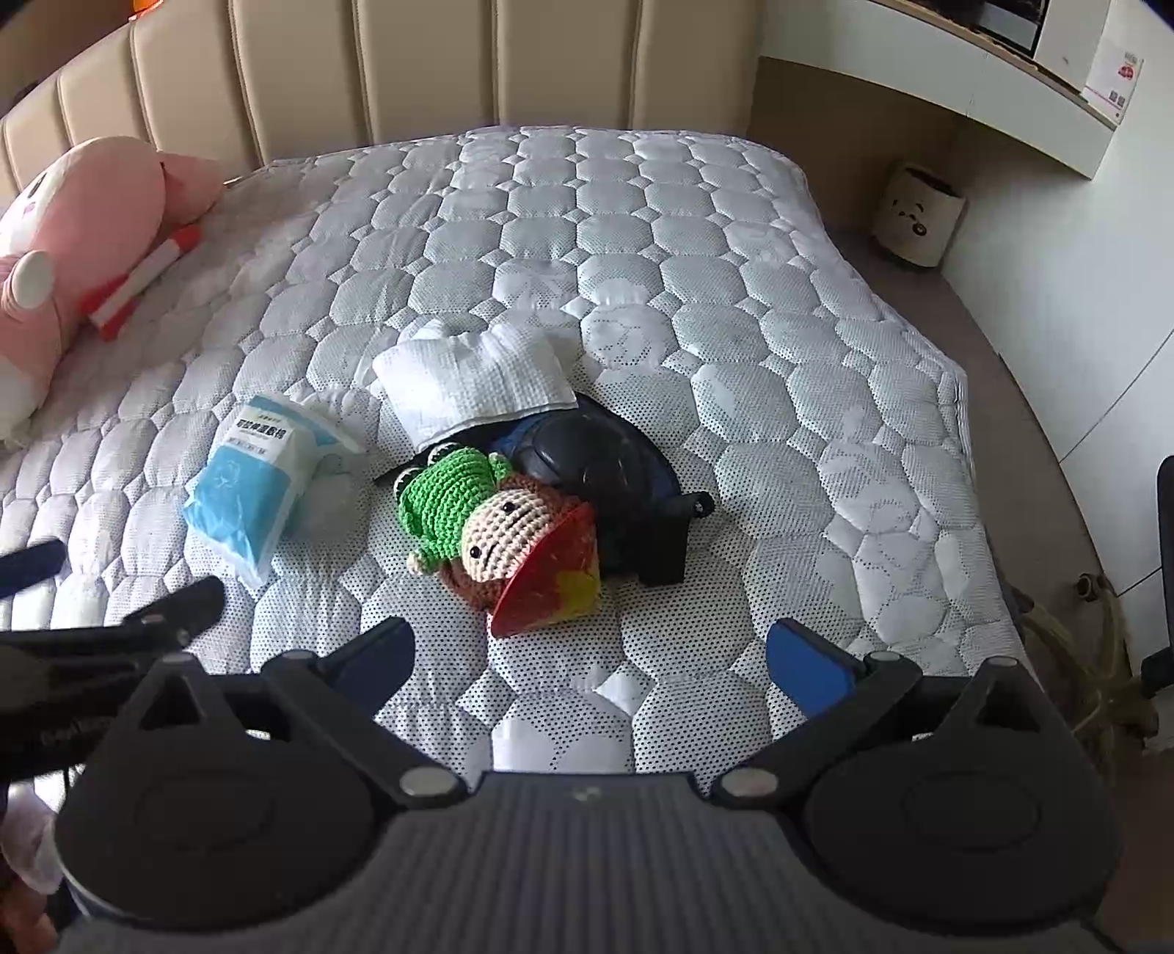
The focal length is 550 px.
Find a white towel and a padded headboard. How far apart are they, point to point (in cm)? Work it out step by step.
White towel: at (446, 385), depth ≈ 32.3 cm
Padded headboard: at (381, 74), depth ≈ 52.8 cm
Offset in the image plane ≈ 53.3 cm
Depth offset = 52.8 - 32.3 = 20.5 cm
Total distance = √(offset in the image plane² + depth offset²) = √(53.3² + 20.5²) = 57.1 cm
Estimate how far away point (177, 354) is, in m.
0.386
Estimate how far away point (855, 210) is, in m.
1.276
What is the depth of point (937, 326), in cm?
116.9
